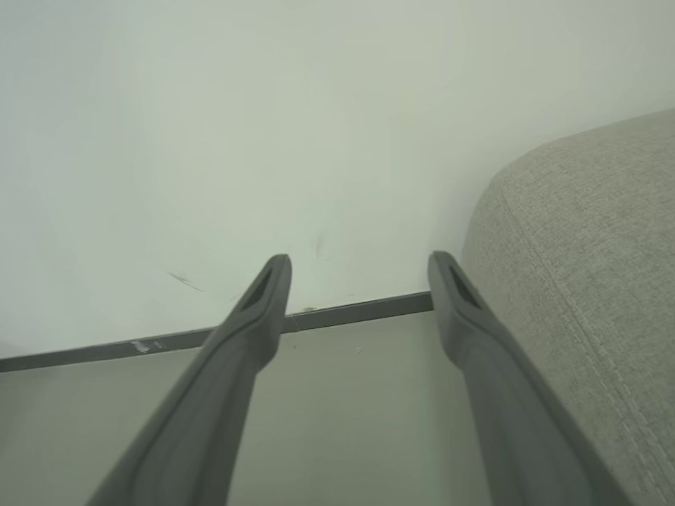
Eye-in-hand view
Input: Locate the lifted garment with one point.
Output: I can't tell, because I don't see any lifted garment.
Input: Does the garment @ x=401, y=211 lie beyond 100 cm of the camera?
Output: No garment in view, so I can't say.
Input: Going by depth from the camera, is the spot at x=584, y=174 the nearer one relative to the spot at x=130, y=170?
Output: Yes.
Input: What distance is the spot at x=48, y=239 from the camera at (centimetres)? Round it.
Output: Looks like 55 cm.
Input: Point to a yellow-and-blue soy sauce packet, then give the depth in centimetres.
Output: There isn't a yellow-and-blue soy sauce packet in this view.
